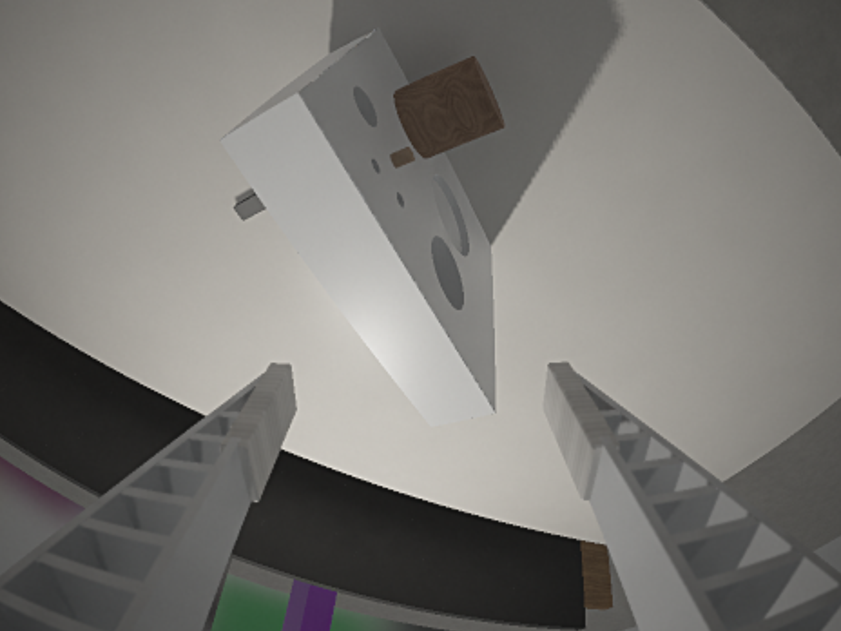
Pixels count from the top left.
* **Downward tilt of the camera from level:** 48°
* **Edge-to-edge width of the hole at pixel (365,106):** 2 cm
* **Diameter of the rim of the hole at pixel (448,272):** 4 cm
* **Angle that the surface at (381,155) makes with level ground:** 89°
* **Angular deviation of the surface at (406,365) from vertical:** 90°
